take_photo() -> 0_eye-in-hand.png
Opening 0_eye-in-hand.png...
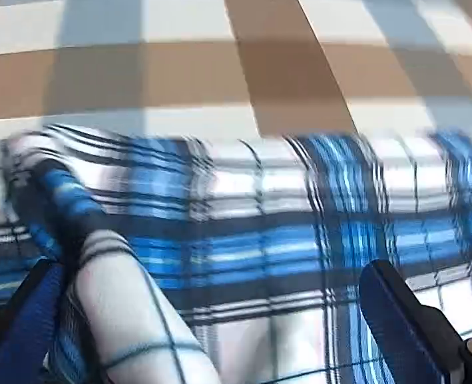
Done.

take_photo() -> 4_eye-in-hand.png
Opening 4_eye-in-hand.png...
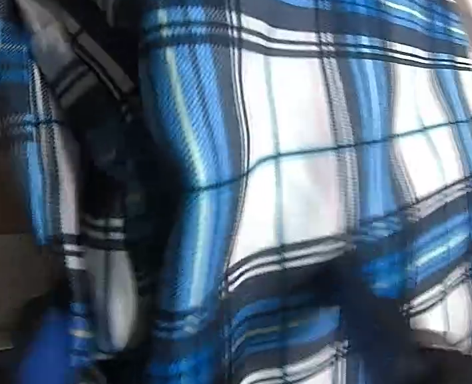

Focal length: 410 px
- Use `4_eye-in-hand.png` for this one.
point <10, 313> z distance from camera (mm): 99
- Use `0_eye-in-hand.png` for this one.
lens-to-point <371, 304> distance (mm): 108
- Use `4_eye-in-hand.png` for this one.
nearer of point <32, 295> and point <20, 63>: point <20, 63>
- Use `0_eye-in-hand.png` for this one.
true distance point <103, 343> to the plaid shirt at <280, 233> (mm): 87
